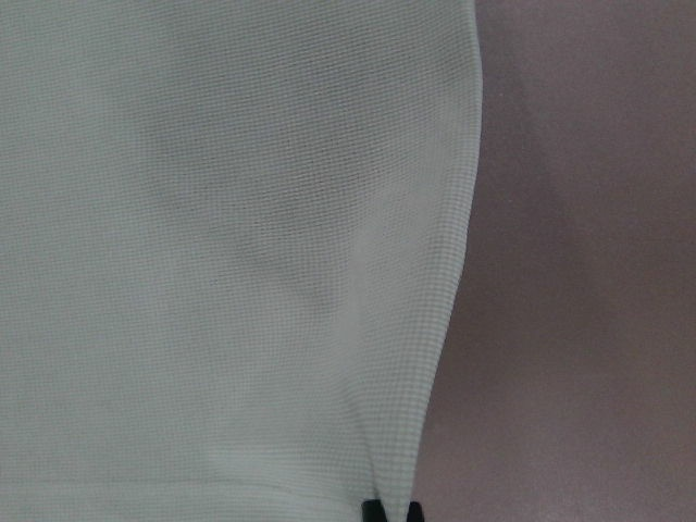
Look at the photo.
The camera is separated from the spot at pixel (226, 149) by 228mm.
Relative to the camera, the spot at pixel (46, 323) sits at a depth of 238mm.
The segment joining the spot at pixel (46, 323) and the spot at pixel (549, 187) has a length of 238mm.
